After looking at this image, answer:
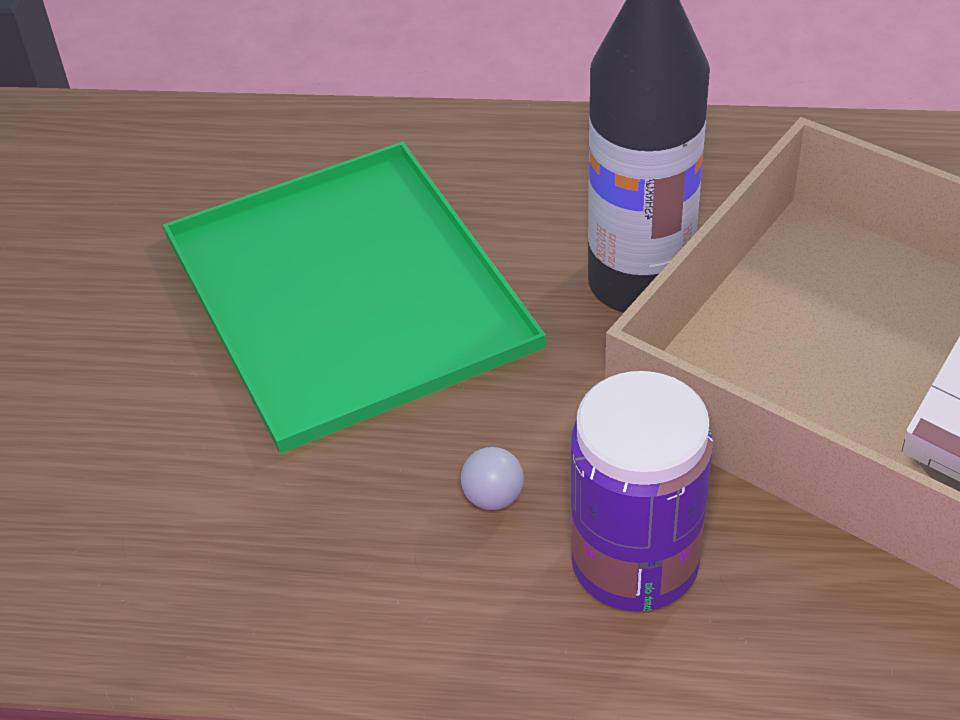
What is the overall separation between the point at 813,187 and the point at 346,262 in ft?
1.16

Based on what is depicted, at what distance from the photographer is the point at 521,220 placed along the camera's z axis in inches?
44.45

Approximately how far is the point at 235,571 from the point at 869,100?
174.8 cm

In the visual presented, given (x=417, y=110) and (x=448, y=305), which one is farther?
(x=417, y=110)

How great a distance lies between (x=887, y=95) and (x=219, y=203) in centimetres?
153.8

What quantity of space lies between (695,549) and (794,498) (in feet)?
0.33

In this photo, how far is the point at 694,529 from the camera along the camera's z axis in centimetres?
84.6

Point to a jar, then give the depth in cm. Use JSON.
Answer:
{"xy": [639, 489], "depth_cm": 80.1}

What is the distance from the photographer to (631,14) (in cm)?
90.2

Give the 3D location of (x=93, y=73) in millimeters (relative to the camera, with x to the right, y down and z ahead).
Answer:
(-661, -490, 2535)

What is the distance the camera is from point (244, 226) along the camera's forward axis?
113.5 centimetres

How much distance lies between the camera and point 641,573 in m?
0.85

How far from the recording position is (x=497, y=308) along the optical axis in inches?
41.85

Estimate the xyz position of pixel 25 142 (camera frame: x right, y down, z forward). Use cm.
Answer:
(-37.4, -17.9, 122.1)

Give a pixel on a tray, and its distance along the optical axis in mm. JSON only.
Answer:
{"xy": [349, 294], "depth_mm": 1079}

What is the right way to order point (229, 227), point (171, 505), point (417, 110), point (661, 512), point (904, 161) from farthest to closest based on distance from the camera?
point (417, 110) > point (229, 227) > point (904, 161) > point (171, 505) > point (661, 512)

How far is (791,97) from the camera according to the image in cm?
240.3

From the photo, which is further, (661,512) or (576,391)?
(576,391)

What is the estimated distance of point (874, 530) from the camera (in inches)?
35.63
